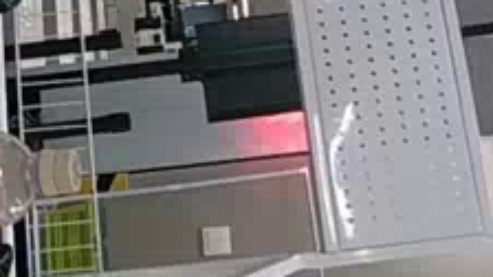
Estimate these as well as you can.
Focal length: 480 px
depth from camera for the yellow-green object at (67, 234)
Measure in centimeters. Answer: approximately 184.1 centimeters
